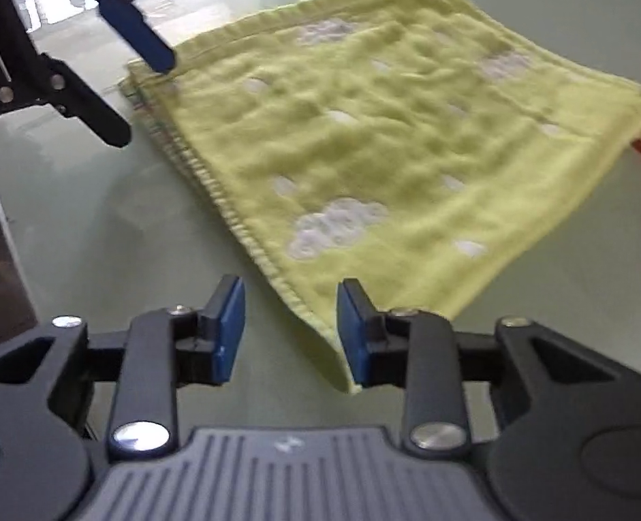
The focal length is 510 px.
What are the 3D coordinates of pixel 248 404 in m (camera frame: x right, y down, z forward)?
(-0.025, 0.053, 0.176)

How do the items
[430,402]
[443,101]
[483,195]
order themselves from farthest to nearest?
1. [443,101]
2. [483,195]
3. [430,402]

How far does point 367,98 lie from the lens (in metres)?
0.26

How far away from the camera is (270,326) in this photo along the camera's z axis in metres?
0.19

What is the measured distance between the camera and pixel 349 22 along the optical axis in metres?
0.31

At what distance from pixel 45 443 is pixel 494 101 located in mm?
274

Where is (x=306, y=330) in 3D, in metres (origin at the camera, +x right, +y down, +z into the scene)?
(-0.005, 0.027, 0.193)

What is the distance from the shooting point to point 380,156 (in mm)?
235

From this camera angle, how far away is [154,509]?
0.166 ft

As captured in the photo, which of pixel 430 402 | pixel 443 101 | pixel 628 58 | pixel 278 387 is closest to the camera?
pixel 430 402

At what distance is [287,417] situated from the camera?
0.17 m

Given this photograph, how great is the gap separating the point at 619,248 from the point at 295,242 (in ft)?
0.52

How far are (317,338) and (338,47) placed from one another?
185mm

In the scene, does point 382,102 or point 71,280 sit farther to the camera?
point 382,102

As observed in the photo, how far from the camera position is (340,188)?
0.739ft

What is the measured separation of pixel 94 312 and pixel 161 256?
3.8cm

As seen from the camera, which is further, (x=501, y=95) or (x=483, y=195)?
(x=501, y=95)

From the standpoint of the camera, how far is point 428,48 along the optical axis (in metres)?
0.29

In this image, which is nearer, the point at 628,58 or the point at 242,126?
the point at 242,126

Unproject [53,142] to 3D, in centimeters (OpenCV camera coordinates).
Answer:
(-14.5, -6.0, 24.1)

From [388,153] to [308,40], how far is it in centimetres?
10.9

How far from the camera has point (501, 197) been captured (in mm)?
223

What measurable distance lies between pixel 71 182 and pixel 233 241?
0.300 ft
